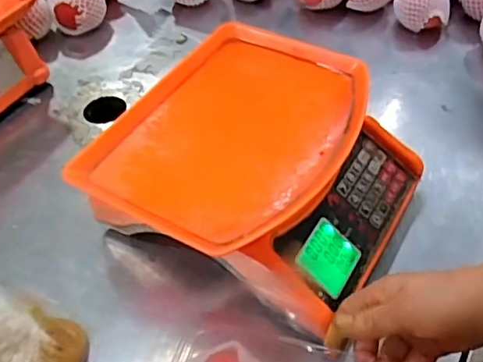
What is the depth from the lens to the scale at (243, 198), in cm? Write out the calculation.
Opposite edges: (102, 132), (371, 276)
Actual size parallel to the image plane ~ 32.1 cm
Size in pixels = sqrt((371 - 102)**2 + (276 - 132)**2) = 305 px
Focal length ~ 560 px
Distance = focal length * actual size / size in pixels = 560 * 32.1 / 305 = 58.9 cm
